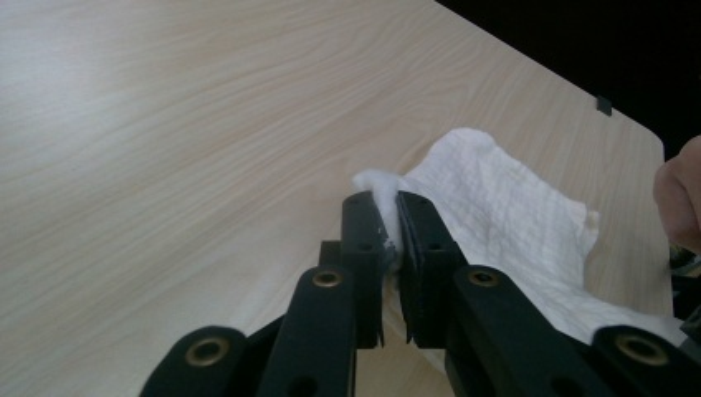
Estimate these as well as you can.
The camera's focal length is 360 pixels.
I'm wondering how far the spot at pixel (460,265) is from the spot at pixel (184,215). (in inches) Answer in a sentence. The distance separating the spot at pixel (184,215) and the spot at pixel (460,265) is roughly 6.5 in.
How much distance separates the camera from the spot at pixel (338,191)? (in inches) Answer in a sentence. The spot at pixel (338,191) is at a depth of 9.5 in.
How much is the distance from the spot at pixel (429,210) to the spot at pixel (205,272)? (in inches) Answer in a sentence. distance from the spot at pixel (429,210) to the spot at pixel (205,272) is roughly 5.2 in
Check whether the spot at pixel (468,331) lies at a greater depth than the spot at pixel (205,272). nope
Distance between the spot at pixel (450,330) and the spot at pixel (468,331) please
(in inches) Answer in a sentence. Going straight from the spot at pixel (450,330) to the spot at pixel (468,331) covers 0.5 in.
